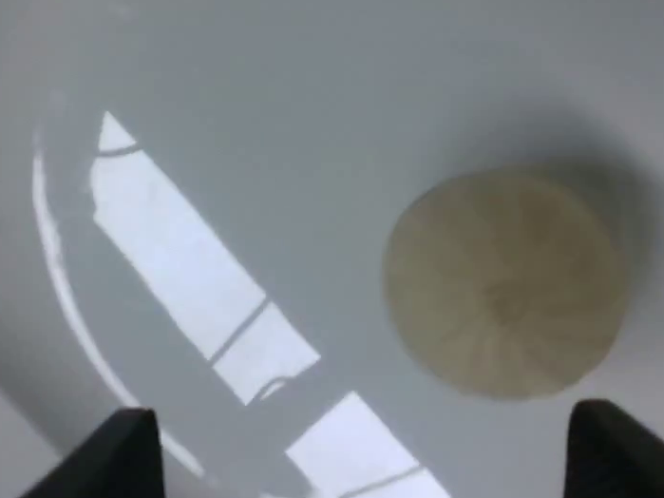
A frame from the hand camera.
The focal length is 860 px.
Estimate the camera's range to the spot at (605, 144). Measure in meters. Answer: 0.194
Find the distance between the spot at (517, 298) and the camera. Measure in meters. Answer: 0.189
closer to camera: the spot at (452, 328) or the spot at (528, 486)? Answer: spot at (452, 328)
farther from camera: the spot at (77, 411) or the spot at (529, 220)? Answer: spot at (77, 411)
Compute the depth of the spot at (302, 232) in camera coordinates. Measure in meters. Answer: 0.232
